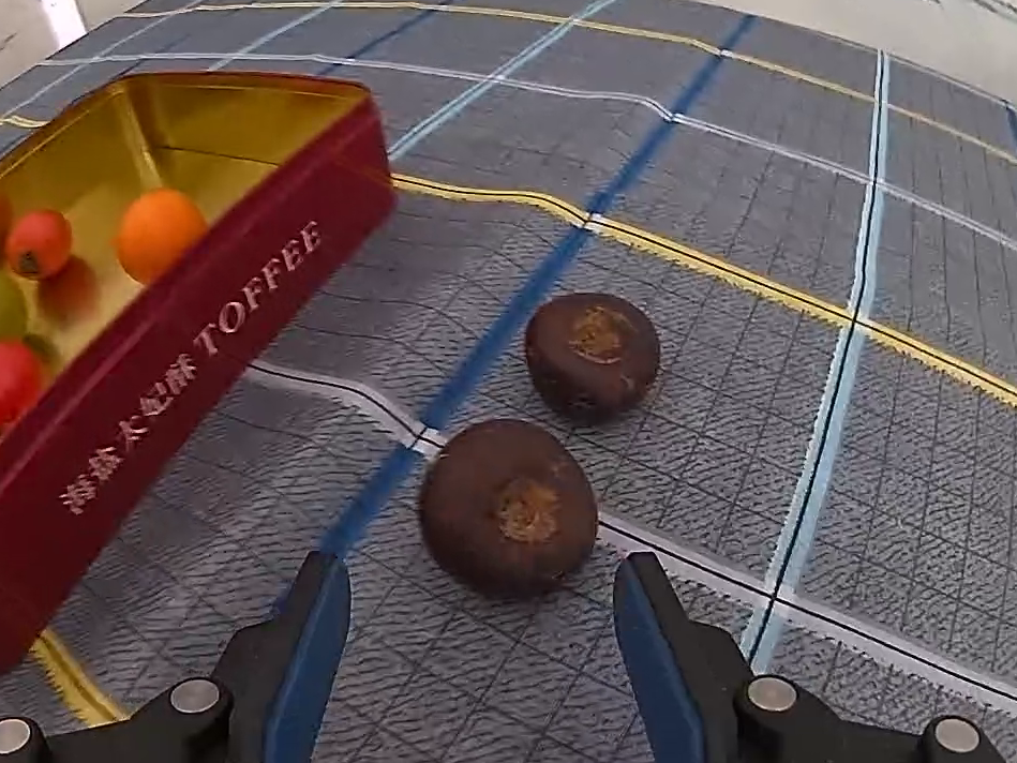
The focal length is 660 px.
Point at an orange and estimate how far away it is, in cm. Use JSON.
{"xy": [159, 224], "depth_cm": 21.5}
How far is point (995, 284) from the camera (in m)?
0.21
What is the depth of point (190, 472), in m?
0.18
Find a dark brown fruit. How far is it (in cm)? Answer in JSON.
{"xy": [504, 505], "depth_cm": 13.8}
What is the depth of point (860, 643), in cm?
13.4
